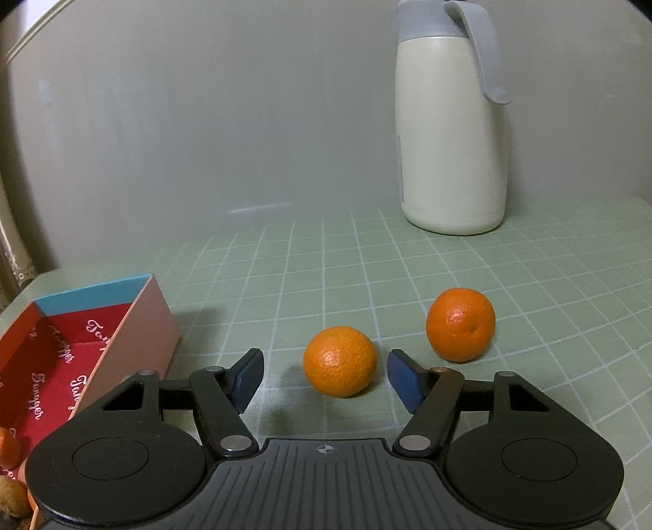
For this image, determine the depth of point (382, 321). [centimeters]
~21.1 centimeters.
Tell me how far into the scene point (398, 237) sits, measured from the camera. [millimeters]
~316 millimeters.
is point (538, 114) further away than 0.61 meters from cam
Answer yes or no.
No.
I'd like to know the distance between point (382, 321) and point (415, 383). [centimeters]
~10.8 centimeters.
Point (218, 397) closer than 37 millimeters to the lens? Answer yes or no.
No.
